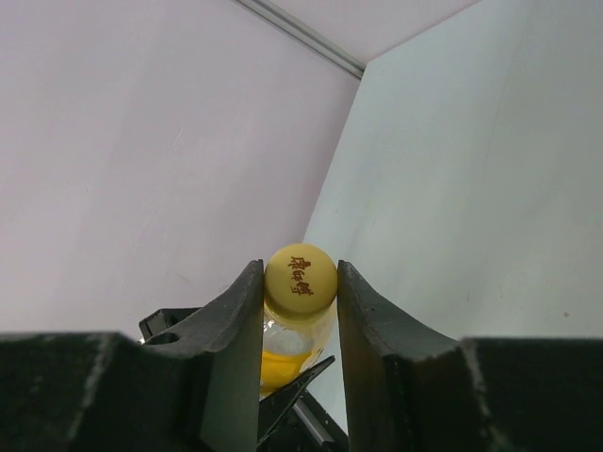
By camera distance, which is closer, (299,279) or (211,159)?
(299,279)

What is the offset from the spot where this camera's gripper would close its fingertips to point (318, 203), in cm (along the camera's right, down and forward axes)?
(3.1, -7.2, 69.0)

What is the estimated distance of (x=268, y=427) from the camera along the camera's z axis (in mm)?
239

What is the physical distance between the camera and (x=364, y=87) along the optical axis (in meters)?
0.840

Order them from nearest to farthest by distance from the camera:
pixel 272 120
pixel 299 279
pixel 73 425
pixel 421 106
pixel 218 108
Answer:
pixel 73 425, pixel 299 279, pixel 421 106, pixel 218 108, pixel 272 120

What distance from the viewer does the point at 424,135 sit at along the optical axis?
23.35 inches

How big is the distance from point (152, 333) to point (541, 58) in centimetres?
51.6

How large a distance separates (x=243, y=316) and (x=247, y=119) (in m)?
0.787

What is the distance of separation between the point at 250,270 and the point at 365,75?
827mm

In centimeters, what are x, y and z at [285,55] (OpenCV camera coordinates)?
(-4.7, -39.9, 84.5)

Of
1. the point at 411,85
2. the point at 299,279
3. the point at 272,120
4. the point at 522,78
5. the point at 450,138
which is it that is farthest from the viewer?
the point at 272,120

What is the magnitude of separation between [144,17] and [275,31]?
275 mm

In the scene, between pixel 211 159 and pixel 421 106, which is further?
pixel 211 159

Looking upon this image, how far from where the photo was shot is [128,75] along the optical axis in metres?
0.719

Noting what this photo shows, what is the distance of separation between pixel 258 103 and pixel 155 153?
9.88 inches

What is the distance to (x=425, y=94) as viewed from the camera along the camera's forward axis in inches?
24.61

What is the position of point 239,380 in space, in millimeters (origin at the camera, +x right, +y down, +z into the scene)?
(-16, 38, 90)

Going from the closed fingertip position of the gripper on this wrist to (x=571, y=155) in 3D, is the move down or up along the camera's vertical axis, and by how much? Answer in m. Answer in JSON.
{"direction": "up", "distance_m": 0.091}

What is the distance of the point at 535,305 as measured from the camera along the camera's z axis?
35.2 centimetres

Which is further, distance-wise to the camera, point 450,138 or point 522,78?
point 450,138

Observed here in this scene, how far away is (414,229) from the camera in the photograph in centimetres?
53.8

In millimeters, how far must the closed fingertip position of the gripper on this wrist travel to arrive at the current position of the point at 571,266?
310

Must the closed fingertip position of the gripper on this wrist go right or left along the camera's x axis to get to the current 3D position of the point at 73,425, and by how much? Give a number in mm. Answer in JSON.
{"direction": "left", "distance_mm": 20}

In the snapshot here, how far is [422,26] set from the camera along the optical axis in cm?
69.3

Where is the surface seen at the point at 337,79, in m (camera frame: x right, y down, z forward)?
(0.079, -0.367, 0.906)

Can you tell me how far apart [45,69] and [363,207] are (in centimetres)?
63.1

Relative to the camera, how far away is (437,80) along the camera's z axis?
1.999 feet
